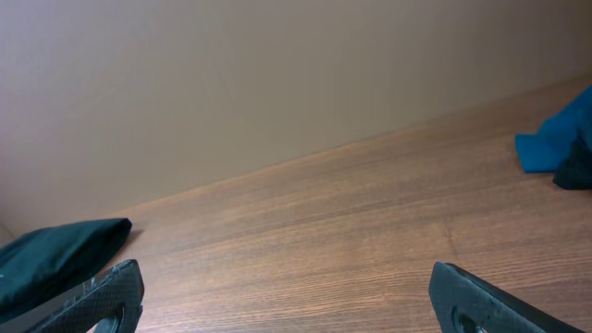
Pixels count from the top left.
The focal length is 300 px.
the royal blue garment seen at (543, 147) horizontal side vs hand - Right.
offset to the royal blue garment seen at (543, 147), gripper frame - 31.3 cm right, 6.3 cm down, 28.0 cm forward.
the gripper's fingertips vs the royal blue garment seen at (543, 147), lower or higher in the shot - Lower.
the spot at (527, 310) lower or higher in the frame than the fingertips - Lower.
